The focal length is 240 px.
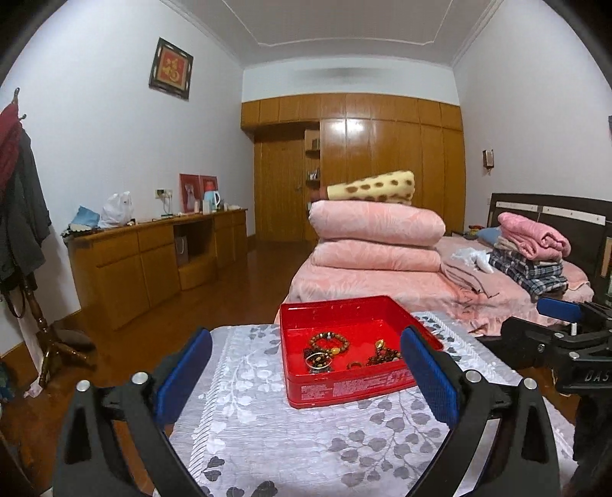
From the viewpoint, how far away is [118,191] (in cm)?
140.0

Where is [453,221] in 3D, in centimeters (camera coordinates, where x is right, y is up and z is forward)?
(223.1, 58.2, 303.2)

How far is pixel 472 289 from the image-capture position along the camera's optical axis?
807 millimetres

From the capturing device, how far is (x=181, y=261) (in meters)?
1.781

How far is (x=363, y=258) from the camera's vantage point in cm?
103.2

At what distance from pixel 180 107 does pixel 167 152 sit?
0.587m

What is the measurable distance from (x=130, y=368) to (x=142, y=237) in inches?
33.81

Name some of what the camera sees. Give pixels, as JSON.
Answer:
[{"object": "bead bracelet", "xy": [330, 342]}]

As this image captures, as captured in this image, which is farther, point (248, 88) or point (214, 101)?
point (248, 88)

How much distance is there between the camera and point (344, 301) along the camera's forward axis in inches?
19.54

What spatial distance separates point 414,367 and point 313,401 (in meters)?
0.242

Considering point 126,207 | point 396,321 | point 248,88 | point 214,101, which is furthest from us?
point 248,88

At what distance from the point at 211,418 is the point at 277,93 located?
403.9 centimetres

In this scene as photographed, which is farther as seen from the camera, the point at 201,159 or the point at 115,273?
the point at 201,159

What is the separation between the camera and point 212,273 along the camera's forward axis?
2.102 m

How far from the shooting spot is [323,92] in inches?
115.77

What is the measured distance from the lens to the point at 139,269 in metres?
1.283

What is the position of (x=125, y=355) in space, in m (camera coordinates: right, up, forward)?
(-1.004, -0.529, 0.939)
